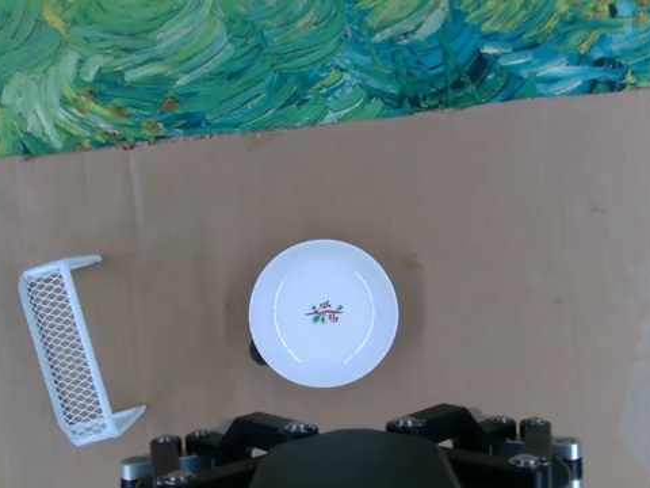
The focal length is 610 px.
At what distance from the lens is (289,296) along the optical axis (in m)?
0.431

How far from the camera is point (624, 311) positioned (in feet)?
1.422

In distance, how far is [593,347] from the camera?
0.434 meters

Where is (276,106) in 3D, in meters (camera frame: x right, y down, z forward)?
(-0.035, -0.099, 0.447)

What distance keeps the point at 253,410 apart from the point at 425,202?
0.195 m

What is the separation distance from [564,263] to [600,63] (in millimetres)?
148

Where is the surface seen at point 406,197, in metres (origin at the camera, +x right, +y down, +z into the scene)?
(0.059, -0.034, 0.440)

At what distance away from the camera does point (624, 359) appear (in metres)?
0.433

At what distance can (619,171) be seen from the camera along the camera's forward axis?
0.434 m

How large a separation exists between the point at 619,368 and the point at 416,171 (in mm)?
205

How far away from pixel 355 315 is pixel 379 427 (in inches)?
3.35

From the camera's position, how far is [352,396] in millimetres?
440

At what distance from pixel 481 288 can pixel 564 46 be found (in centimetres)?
18.5

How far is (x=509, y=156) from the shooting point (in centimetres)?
43.8

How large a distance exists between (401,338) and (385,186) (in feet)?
0.362

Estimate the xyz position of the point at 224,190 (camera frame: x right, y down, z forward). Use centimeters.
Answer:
(-7.2, -3.8, 44.5)

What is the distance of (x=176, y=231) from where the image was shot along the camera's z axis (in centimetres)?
44.6

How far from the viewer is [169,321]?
446mm
